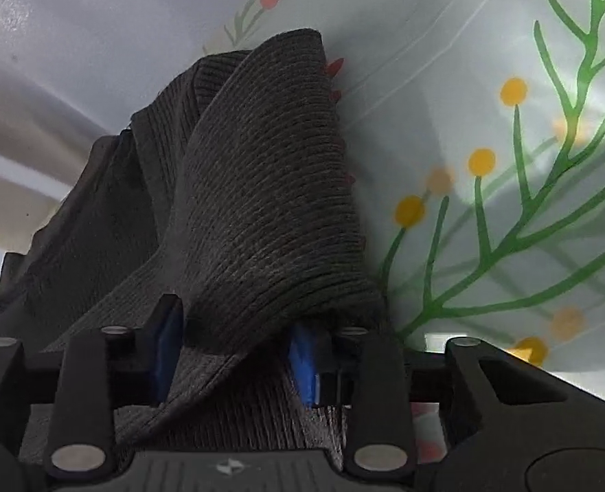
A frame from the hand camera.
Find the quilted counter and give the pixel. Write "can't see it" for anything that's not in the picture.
can't see it
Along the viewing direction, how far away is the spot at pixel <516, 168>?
5.8 in
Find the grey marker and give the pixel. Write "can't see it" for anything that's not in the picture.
can't see it
